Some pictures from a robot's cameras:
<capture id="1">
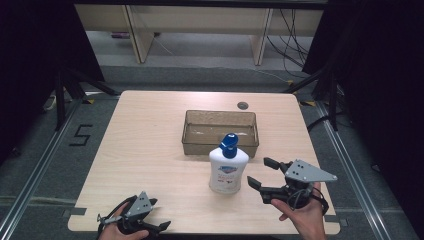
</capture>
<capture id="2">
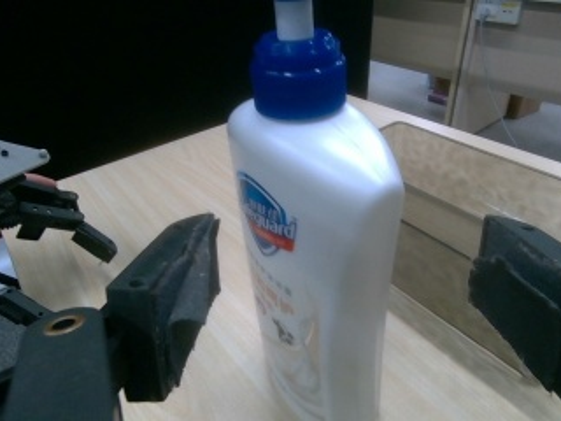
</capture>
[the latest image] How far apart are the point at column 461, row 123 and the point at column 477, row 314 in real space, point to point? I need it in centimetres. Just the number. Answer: 165
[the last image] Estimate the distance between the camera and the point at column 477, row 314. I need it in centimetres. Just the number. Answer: 27
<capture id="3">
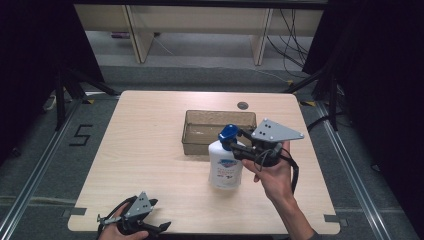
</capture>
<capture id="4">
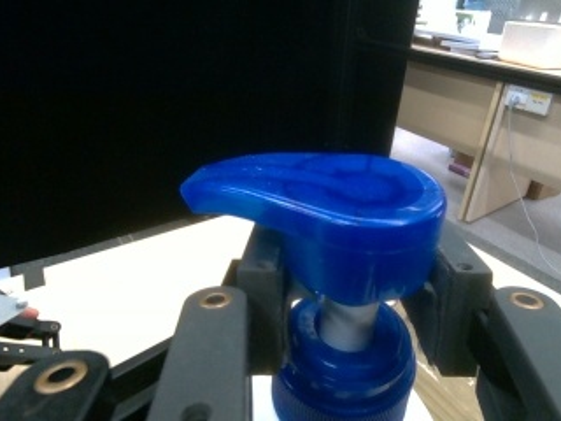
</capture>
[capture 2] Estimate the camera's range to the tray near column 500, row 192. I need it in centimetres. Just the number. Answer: 37
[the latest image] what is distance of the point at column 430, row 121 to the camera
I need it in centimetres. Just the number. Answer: 173
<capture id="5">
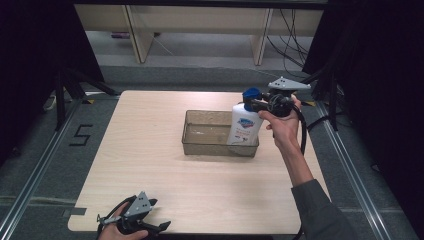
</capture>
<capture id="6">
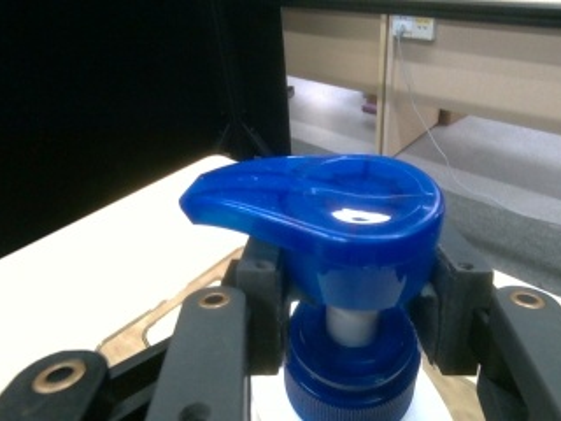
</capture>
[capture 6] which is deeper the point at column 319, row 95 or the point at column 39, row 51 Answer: point at column 319, row 95
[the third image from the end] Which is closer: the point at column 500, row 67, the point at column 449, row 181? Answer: point at column 500, row 67
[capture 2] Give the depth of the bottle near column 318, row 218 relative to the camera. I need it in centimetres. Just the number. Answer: 14
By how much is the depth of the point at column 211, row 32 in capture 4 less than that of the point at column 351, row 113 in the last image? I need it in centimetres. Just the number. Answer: 105
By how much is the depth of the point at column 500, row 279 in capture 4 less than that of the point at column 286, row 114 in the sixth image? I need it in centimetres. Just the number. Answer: 92
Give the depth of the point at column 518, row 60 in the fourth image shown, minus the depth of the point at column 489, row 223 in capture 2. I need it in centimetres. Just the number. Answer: 127
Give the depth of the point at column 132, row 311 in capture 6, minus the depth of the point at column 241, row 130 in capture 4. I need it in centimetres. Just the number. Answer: -92
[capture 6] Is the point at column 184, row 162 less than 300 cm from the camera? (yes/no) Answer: yes
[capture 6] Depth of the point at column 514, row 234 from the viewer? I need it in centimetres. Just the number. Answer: 127
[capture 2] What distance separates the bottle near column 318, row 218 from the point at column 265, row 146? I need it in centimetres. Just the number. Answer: 3
